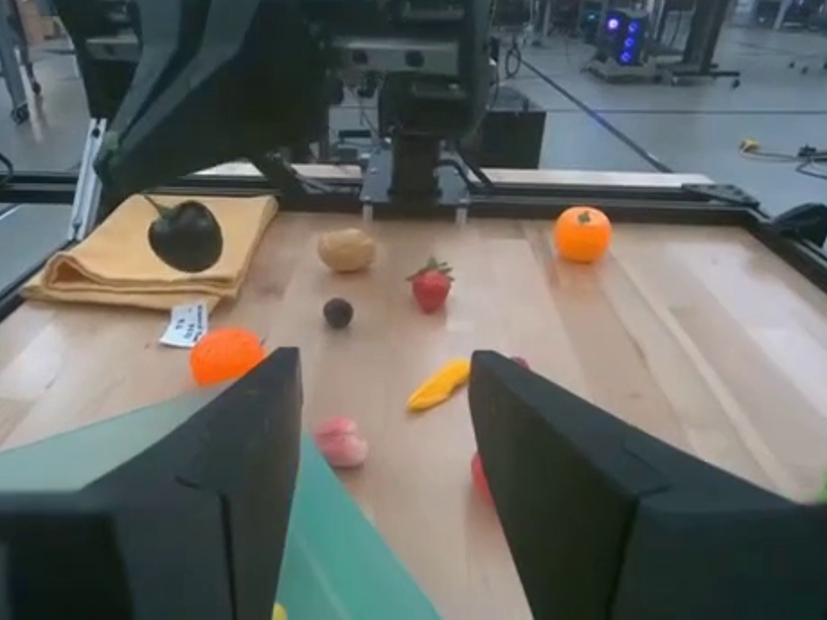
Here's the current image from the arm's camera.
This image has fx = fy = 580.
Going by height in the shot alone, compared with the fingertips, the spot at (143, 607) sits lower.
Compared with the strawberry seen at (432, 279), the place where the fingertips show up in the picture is lower.
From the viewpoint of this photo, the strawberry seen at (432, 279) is 49.0 cm away.
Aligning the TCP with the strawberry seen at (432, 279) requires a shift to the right.
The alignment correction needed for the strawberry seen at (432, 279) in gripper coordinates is 7.6 cm right and 10.7 cm down.
